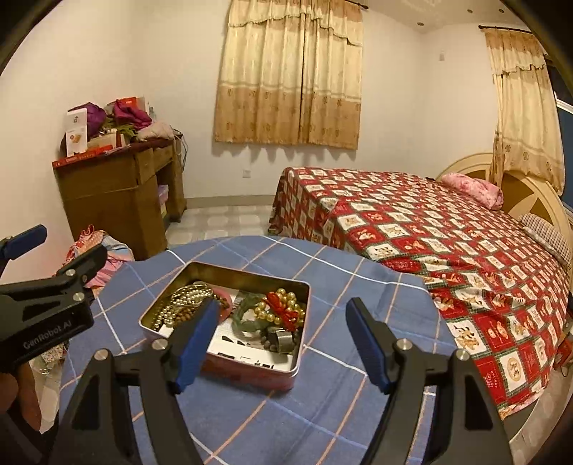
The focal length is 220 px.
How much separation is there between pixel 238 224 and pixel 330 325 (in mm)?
1715

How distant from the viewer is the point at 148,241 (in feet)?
3.705

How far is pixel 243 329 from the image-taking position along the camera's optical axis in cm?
26.9

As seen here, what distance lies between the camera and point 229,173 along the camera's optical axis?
2.140 metres

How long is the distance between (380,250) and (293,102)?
1.915 m

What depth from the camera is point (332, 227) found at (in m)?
0.732

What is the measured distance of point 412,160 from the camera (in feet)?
7.866

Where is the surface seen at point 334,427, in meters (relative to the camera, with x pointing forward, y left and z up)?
(0.167, -0.058, -0.195)

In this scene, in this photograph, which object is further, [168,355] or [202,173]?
[202,173]

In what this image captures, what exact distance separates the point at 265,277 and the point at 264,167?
2.052 meters

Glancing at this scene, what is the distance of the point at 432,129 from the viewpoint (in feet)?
6.349

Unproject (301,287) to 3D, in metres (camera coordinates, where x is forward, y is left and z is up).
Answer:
(0.319, -0.032, -0.065)

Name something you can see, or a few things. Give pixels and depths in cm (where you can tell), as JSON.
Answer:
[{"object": "red patterned cover", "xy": [430, 233], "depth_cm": 58.6}, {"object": "red knot", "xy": [281, 308], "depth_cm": 27.1}, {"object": "blue checked cloth", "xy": [322, 401], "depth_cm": 19.9}, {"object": "silver bangle", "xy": [190, 297]}, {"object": "green bangle", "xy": [245, 318]}, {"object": "open metal tin", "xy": [247, 370], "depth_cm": 19.8}]

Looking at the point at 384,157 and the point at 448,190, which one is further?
the point at 384,157

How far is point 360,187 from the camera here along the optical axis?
104.4 centimetres

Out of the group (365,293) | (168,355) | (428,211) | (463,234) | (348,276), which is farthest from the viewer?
(428,211)

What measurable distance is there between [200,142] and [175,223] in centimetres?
83.5

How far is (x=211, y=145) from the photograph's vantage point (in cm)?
194.8
